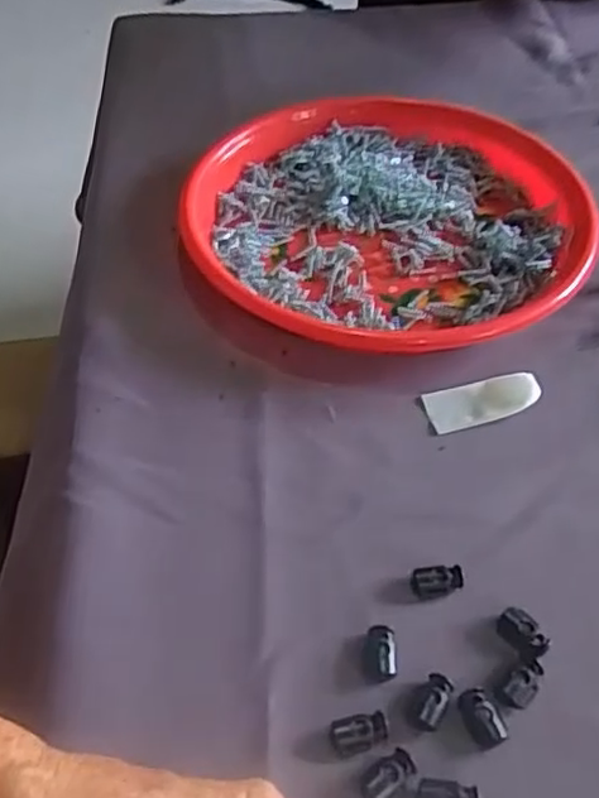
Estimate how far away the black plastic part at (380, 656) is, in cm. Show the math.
Endpoints: (378, 624), (381, 682)
Actual span ≈ 2.3 cm
Span in pixels = √((381 - 378)² + (682 - 624)²) = 58 px
Focal length ≈ 800 px
Depth = focal length × actual span / span in pixels = 800 × 2.3 / 58 = 31.7 cm
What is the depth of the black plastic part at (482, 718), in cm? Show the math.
Endpoints: (468, 689), (495, 747)
Actual span ≈ 2.4 cm
Span in pixels = √((495 - 468)² + (747 - 689)²) = 64 px
Depth = focal length × actual span / span in pixels = 800 × 2.4 / 64 = 30.0 cm
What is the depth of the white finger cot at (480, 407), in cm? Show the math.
Endpoints: (426, 416), (541, 388)
Actual span ≈ 5.9 cm
Span in pixels = √((541 - 426)² + (416 - 388)²) = 118 px
Depth = focal length × actual span / span in pixels = 800 × 5.9 / 118 = 40.0 cm
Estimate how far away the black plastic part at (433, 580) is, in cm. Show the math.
Endpoints: (409, 585), (464, 578)
Actual span ≈ 2.3 cm
Span in pixels = √((464 - 409)² + (585 - 578)²) = 55 px
Depth = focal length × actual span / span in pixels = 800 × 2.3 / 55 = 33.5 cm
